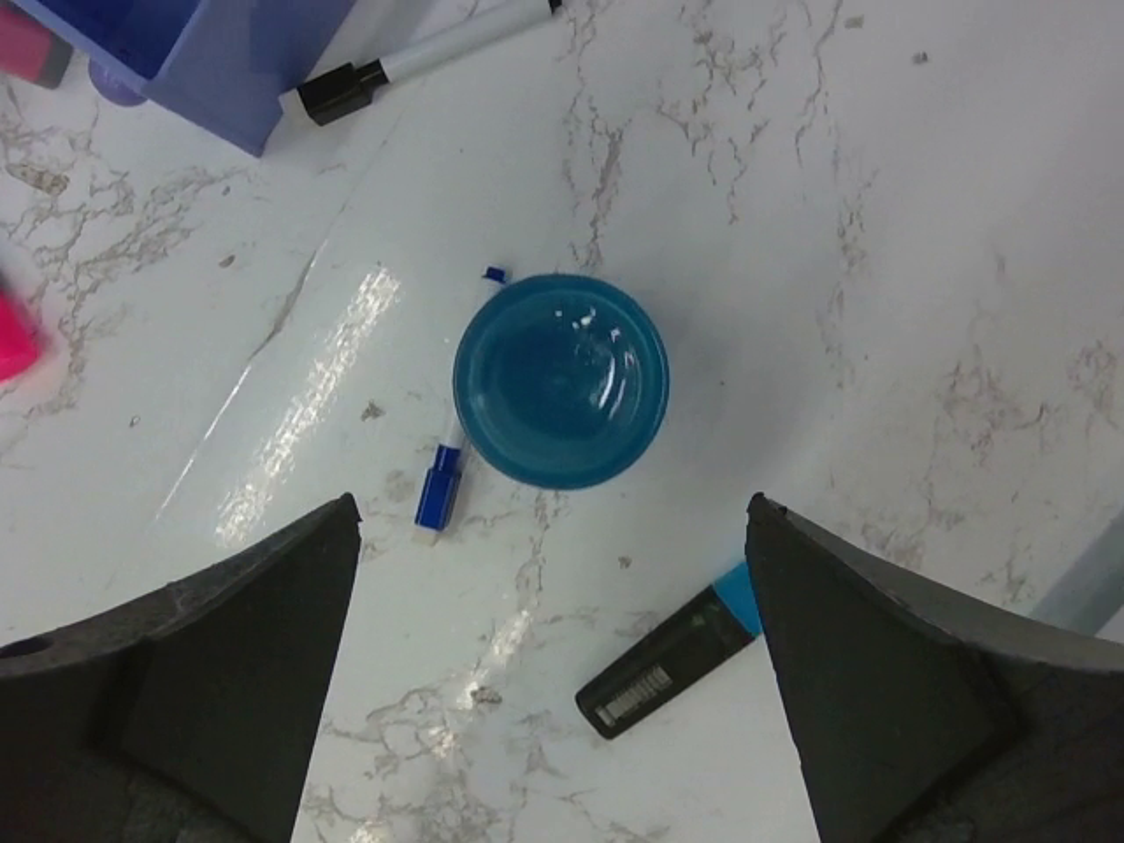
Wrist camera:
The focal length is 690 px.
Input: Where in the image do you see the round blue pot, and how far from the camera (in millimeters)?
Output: column 562, row 378, 202mm
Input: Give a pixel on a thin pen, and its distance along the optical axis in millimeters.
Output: column 413, row 67, 261mm
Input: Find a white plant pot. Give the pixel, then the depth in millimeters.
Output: no white plant pot visible
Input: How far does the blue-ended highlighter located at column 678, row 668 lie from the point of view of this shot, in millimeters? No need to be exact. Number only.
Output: 266
